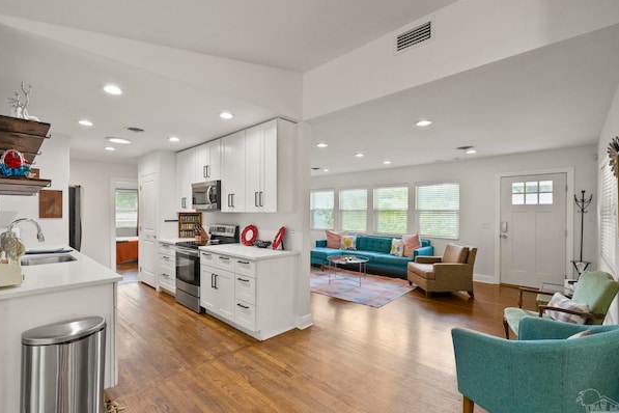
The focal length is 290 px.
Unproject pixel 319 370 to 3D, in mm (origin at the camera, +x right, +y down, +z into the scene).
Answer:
(86, 1405, 2537)

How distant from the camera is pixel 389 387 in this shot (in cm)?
233

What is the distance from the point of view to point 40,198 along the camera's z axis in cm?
390

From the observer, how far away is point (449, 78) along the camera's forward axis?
7.05ft

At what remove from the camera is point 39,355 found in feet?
5.26

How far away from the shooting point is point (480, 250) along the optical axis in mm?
5911

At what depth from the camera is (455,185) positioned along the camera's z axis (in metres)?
6.27

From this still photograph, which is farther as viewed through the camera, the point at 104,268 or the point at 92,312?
the point at 104,268

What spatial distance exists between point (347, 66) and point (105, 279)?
2622 millimetres

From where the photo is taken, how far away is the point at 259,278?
121 inches

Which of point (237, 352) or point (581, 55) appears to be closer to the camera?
point (581, 55)

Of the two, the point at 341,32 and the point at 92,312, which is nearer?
the point at 92,312

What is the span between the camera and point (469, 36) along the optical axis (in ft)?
6.62

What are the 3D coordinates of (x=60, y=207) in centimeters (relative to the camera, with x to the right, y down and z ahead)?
(-350, 1, 405)

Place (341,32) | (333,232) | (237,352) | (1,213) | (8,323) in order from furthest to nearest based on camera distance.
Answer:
(333,232) → (1,213) → (237,352) → (341,32) → (8,323)

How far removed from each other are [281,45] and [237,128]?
1.47m

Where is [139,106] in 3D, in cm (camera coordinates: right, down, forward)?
(-174, -103, 296)

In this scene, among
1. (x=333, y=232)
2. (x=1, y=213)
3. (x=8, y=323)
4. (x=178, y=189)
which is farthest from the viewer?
(x=333, y=232)

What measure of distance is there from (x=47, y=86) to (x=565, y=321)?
15.8 ft

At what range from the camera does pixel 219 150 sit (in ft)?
13.8

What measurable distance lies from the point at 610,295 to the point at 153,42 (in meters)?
4.03

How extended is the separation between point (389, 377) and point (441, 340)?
105 centimetres

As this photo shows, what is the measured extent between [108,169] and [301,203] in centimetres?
509
